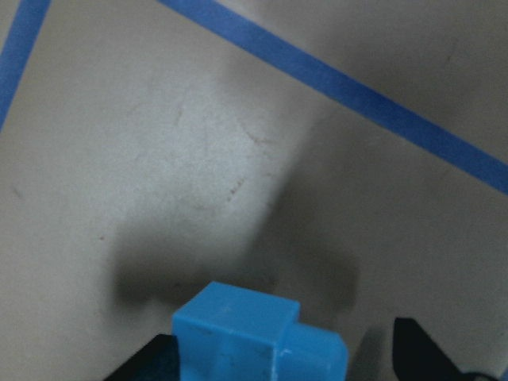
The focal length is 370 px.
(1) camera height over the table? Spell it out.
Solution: one hundred forty-three millimetres
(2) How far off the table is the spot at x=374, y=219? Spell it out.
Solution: zero millimetres
